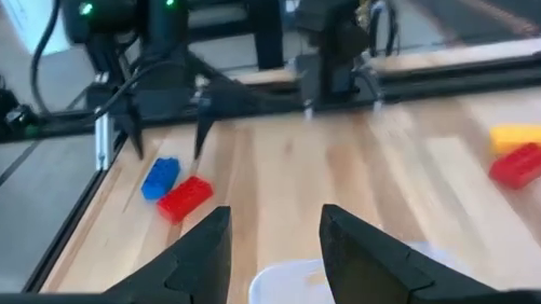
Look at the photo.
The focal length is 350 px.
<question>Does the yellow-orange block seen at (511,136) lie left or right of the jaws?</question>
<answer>right</answer>
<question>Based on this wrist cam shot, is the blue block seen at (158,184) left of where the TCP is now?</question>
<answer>yes</answer>
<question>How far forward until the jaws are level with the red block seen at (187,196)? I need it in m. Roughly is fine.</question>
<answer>0.28</answer>
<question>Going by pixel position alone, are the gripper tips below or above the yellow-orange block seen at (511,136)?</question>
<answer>below</answer>
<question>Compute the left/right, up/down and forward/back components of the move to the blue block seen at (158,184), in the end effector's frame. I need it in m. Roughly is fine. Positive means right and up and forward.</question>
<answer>(-0.12, -0.13, 0.31)</answer>
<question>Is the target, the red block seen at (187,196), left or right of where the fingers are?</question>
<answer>left</answer>
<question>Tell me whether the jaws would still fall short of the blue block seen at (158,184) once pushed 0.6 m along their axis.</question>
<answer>no</answer>
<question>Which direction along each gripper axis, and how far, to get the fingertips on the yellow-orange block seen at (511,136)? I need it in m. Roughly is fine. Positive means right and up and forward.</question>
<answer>(0.31, -0.06, 0.30)</answer>
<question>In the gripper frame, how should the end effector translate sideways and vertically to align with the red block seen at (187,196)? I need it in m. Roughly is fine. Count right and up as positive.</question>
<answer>(-0.08, -0.13)</answer>
